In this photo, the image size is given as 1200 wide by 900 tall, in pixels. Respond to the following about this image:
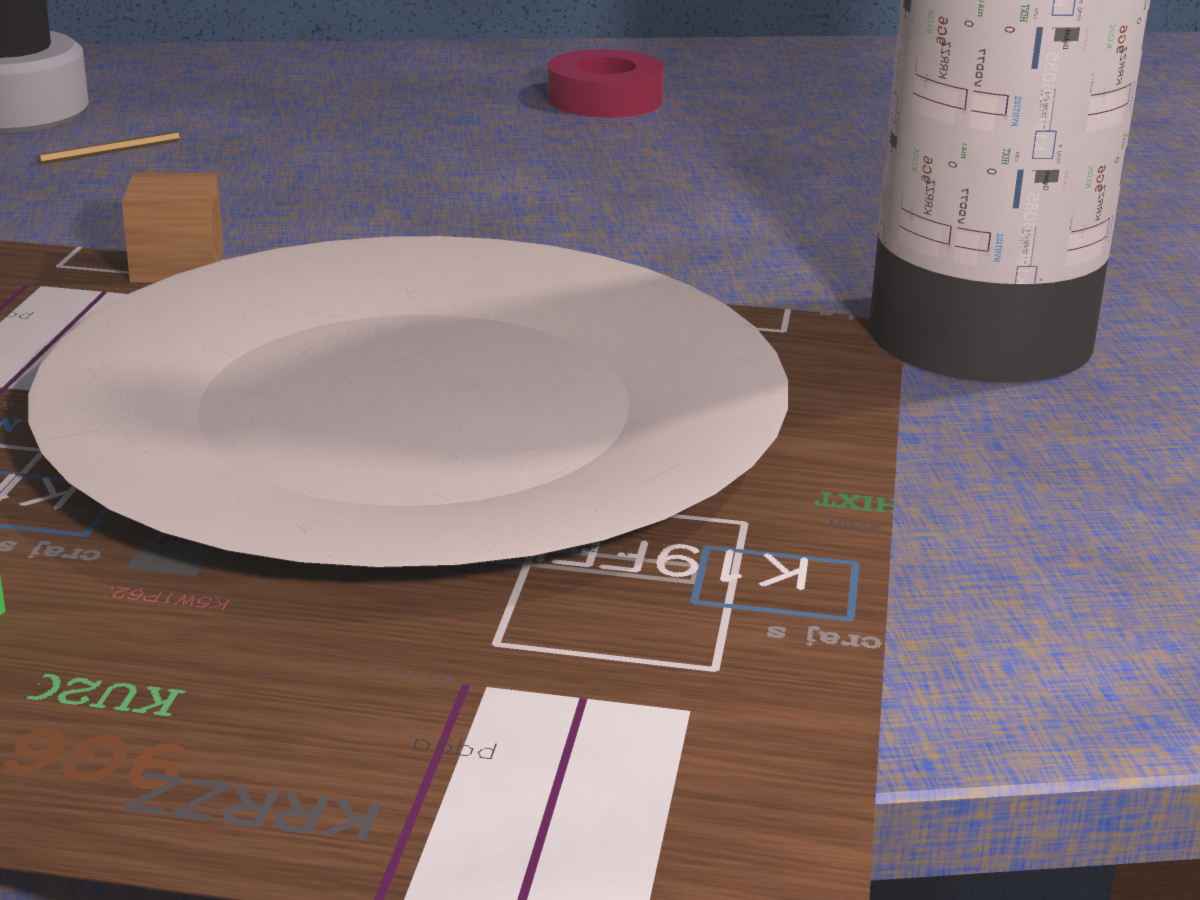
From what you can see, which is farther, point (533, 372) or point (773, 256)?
point (773, 256)

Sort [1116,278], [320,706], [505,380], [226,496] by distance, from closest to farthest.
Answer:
[320,706], [226,496], [505,380], [1116,278]

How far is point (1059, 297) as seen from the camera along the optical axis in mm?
691

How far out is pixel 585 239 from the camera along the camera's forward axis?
825 mm

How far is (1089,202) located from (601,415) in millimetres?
194

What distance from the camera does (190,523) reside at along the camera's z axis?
1.864 feet

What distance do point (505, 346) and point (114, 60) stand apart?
1.478 feet

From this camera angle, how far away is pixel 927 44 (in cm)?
66.4

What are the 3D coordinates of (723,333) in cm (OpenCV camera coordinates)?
(4.6, -4.4, 70.3)

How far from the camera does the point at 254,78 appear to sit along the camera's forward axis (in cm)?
102.6

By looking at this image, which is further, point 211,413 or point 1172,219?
point 1172,219

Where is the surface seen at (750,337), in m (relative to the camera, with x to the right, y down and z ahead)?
(0.056, -0.042, 0.698)

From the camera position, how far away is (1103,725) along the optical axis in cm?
51.2

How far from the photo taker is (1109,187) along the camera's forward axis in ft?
2.241

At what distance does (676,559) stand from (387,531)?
90 millimetres

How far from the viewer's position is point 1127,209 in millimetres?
875

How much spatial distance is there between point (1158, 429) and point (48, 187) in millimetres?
509
